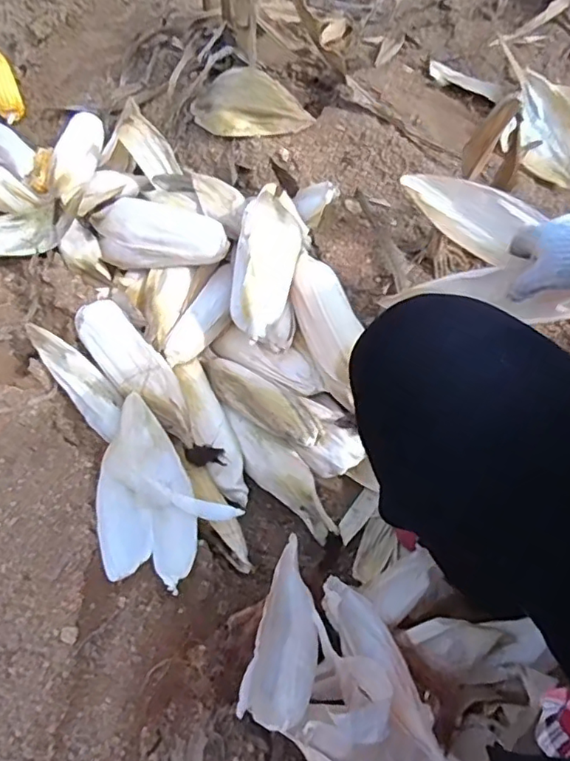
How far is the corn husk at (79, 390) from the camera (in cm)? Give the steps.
Opposite edges: (28, 323), (114, 437)
Real span ≈ 18.5 cm
Apparent span = sqrt((114 - 28)^2 + (437 - 323)^2) = 143 px
Focal length ≈ 570 px
Distance = focal length * real span / apparent span = 570 * 18.5 / 143 = 73.7 cm
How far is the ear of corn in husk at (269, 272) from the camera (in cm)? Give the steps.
Opposite edges: (283, 192), (252, 340)
Real span ≈ 20.9 cm
Apparent span = sqrt((283 - 252)^2 + (340 - 192)^2) = 151 px
Distance = focal length * real span / apparent span = 570 * 20.9 / 151 = 78.9 cm
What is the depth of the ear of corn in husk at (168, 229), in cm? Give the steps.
Opposite edges: (96, 233), (226, 233)
Real span ≈ 19.1 cm
Apparent span = 226 - 96 = 130 px
Distance = focal length * real span / apparent span = 570 * 19.1 / 130 = 83.7 cm
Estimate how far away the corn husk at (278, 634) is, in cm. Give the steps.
Opposite edges: (295, 534), (241, 718)
Real span ≈ 19.6 cm
Apparent span = sqrt((295 - 241)^2 + (718 - 534)^2) = 192 px
Distance = focal length * real span / apparent span = 570 * 19.6 / 192 = 58.2 cm
